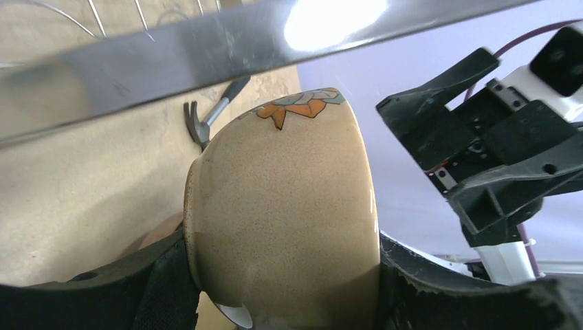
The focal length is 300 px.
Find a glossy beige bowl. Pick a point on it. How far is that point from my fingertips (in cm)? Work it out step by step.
Where the fingertips would meet: pixel (280, 217), depth ≈ 14.8 cm
Glossy beige bowl: pixel (282, 227), depth ≈ 9.0 cm
Forward = object depth − fingertip depth = 9.0 − 14.8 = -5.8 cm
Right of the fingertips ≈ 0.4 cm
Down from the fingertips ≈ -0.7 cm
Straight-line distance = √(forward² + right² + down²) = √((-5.8)² + 0.4² + (-0.7)²) = 5.9 cm
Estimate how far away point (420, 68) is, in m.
0.624
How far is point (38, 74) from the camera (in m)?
0.083
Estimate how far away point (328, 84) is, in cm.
69.4
